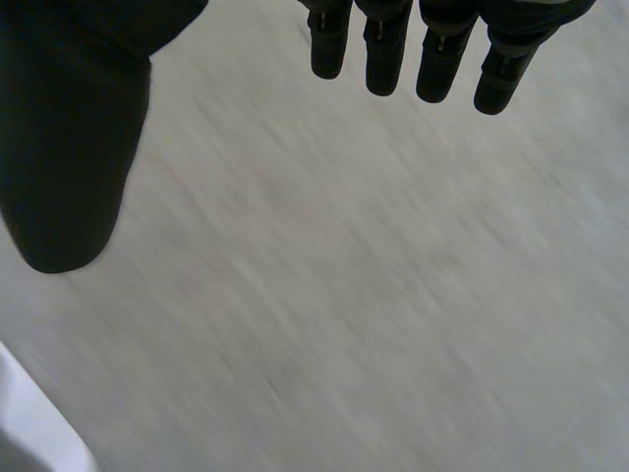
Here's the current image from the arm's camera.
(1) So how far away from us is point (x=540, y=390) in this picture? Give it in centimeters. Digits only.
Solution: 64.7
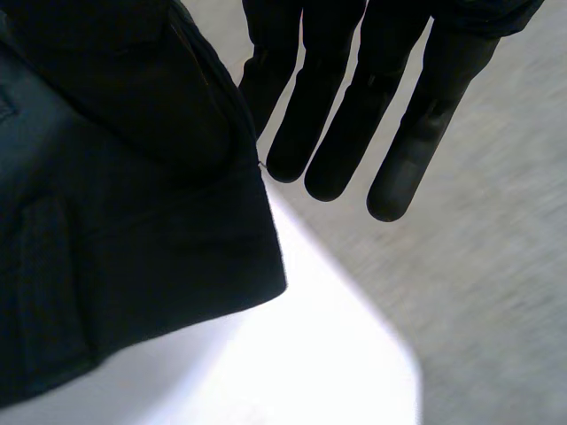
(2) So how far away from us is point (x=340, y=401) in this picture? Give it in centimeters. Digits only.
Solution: 45.3
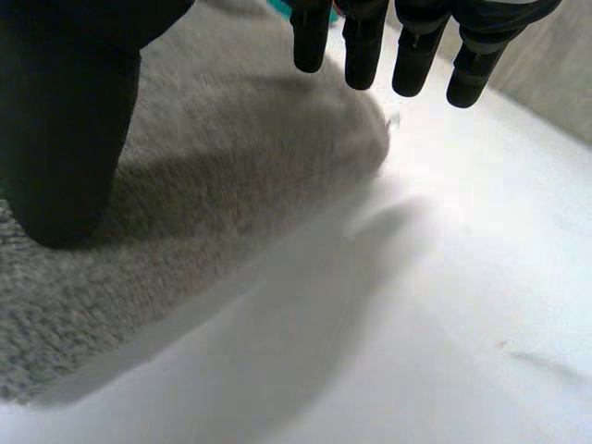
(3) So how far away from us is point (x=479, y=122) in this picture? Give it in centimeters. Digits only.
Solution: 41.3
